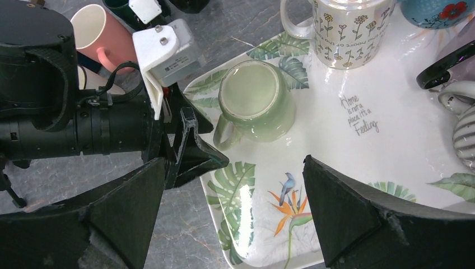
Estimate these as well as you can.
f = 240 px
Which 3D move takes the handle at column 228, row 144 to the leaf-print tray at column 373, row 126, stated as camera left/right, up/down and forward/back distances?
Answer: 18.7 cm right; 2.5 cm up; 5.9 cm back
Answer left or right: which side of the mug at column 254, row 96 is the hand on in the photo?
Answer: Left
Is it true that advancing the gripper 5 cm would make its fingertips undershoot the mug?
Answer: Yes
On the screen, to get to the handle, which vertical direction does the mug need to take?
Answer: Down
